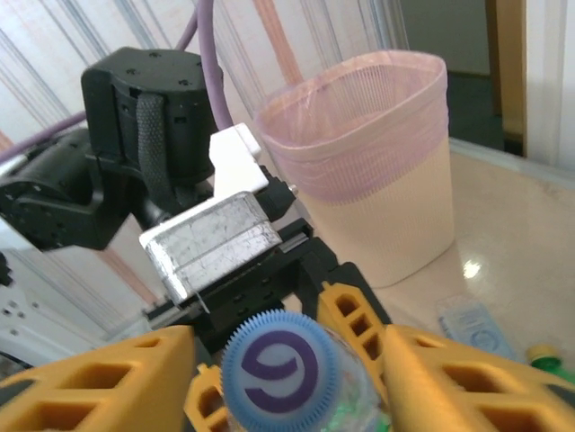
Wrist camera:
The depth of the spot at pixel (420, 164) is 18.0 in.
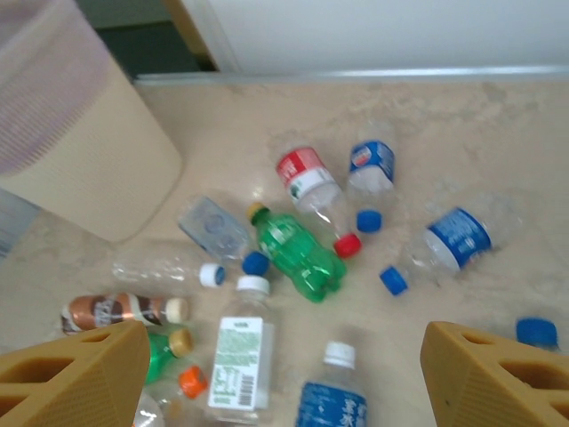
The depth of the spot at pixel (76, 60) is 16.2 in.
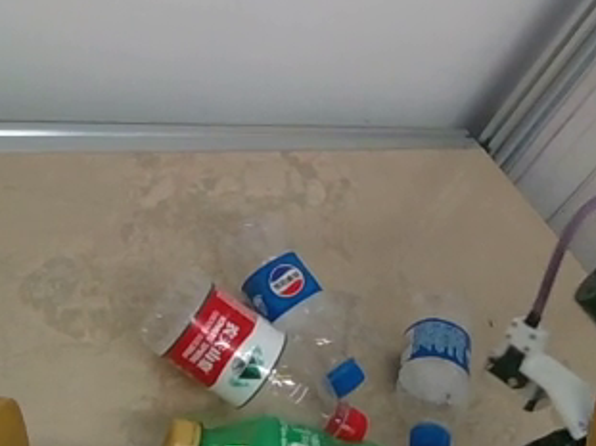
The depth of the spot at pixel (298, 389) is 21.3 in.
